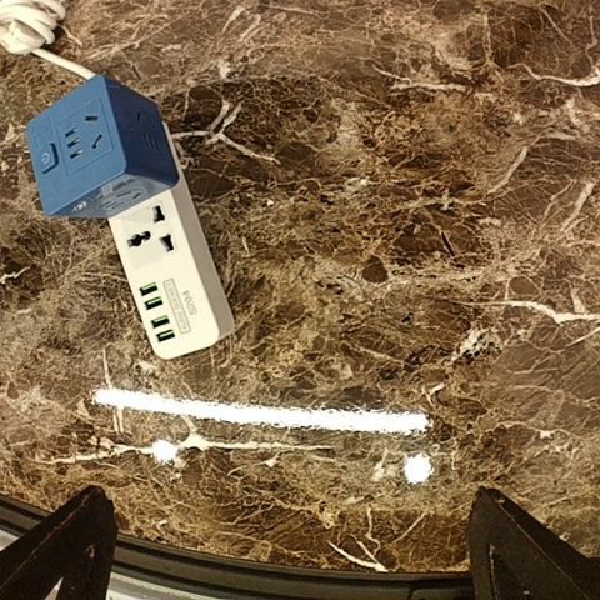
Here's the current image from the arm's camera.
Prompt: To get rid of the blue cube socket with a single half-width crop, which side should I cut away, right or left? Format: JSON
Response: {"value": "left"}

Prompt: If the white power strip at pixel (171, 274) must leave the photo by the nearest side, which way does it travel, right or left? Format: JSON
Response: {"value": "left"}

Prompt: If I tell the robot to shift its gripper leftward in the camera frame, will that help it reach the blue cube socket? Format: JSON
Response: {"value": "yes"}

